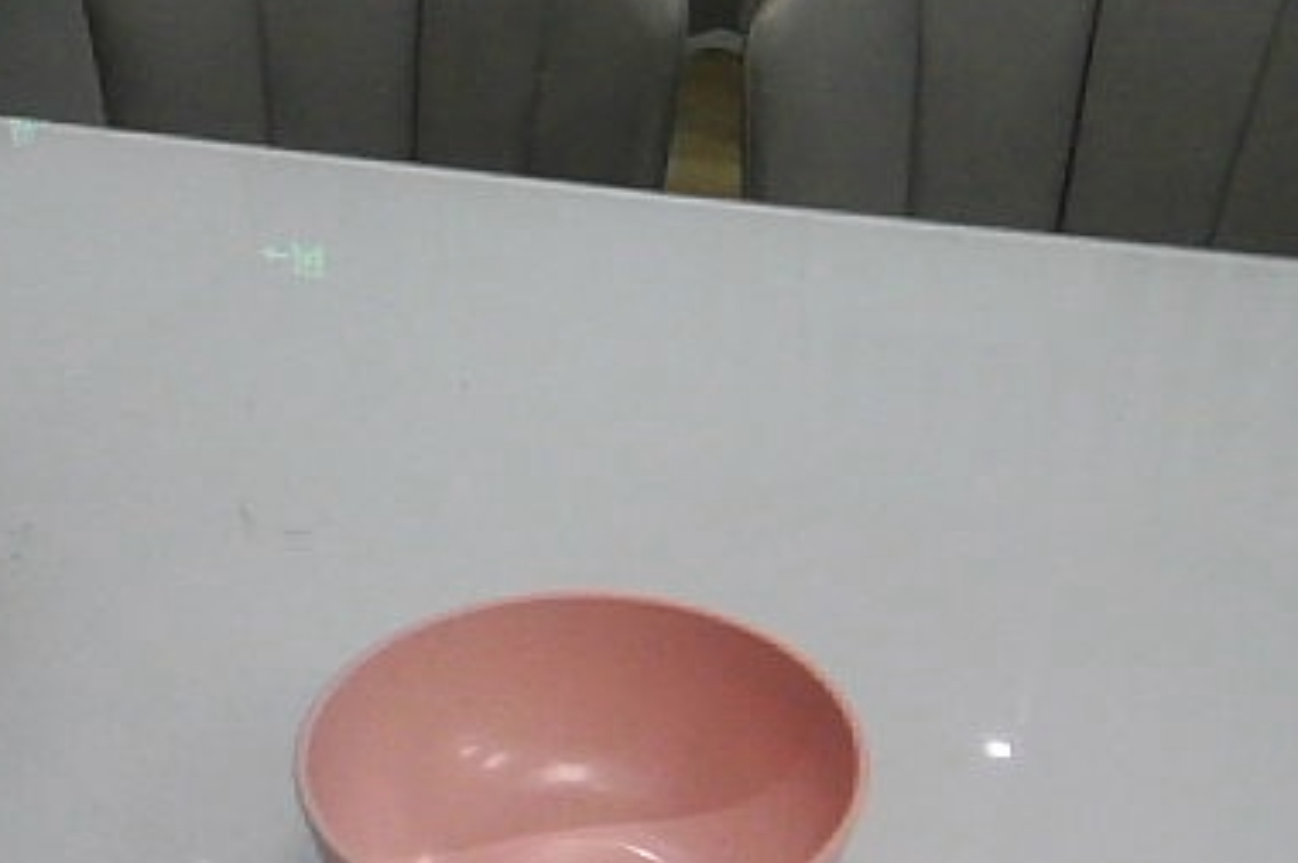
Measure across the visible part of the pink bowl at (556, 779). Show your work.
Actual span ≈ 12.9 cm
Opposite edges: (299, 791), (857, 799)
Span in pixels = √((857 − 299)² + (799 − 791)²) = 558 px
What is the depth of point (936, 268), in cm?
83.3
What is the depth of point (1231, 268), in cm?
84.6
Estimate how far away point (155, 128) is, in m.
1.348
